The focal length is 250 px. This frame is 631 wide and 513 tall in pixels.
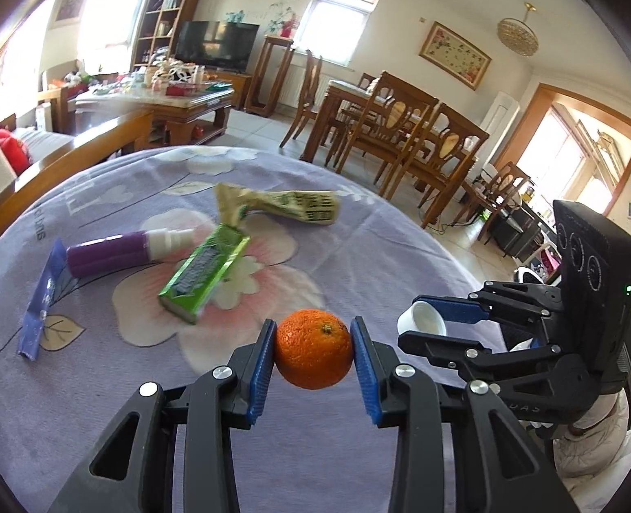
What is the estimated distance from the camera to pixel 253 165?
0.995 feet

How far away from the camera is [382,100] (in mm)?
1442

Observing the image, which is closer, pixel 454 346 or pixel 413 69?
pixel 454 346

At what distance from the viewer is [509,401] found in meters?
0.080

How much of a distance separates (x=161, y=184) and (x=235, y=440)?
250 mm

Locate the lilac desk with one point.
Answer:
(116, 399)

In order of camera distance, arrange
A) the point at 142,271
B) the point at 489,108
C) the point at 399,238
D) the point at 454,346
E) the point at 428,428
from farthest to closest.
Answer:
the point at 489,108 > the point at 399,238 > the point at 142,271 > the point at 454,346 > the point at 428,428

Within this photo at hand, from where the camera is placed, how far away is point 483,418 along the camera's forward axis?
0.048m

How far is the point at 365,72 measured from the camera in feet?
8.764

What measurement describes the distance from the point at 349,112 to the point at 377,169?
72.1cm

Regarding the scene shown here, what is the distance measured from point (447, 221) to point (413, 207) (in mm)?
503

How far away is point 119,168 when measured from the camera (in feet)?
0.713

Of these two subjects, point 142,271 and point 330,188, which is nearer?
point 142,271

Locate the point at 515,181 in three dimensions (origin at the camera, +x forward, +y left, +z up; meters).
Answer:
(2.053, -2.211, 0.852)

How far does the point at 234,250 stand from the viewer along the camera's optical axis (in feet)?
0.591

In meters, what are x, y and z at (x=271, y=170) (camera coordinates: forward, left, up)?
(0.305, 0.056, 0.109)

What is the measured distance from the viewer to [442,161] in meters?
1.639

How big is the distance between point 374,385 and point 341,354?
3.0 cm
